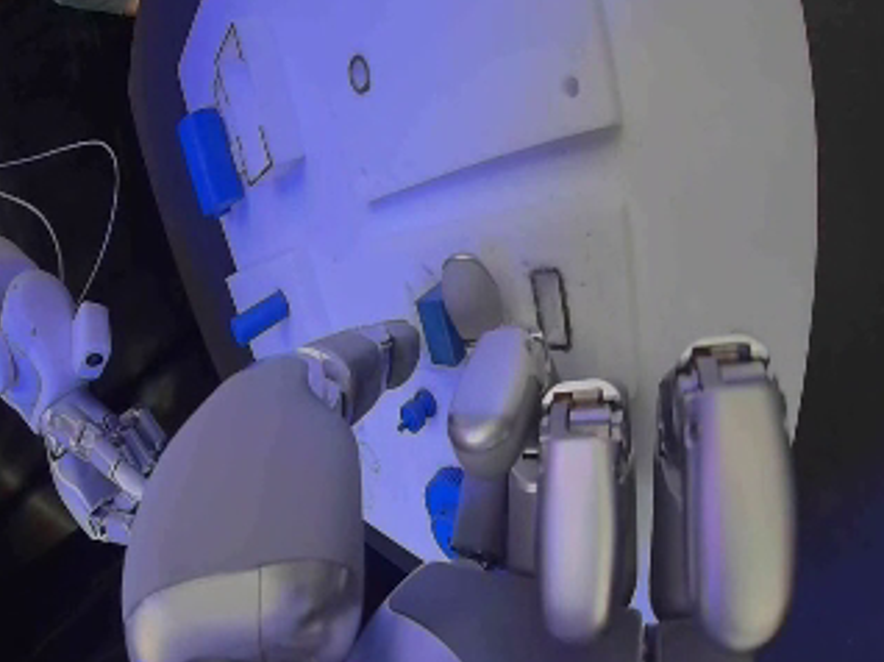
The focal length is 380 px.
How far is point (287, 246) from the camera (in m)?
0.24
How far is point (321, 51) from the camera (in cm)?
14.4
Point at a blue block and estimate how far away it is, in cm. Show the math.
Location: (201, 137)
Opposite edges: (196, 113), (225, 212)
Span in pixels = sqrt((225 - 196)^2 + (212 - 113)^2) = 103 px
Real span ≈ 6.2 cm
Distance from the camera = focal length * real span / span in pixels = 380 * 6.2 / 103 = 22.9 cm
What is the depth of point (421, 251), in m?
0.15
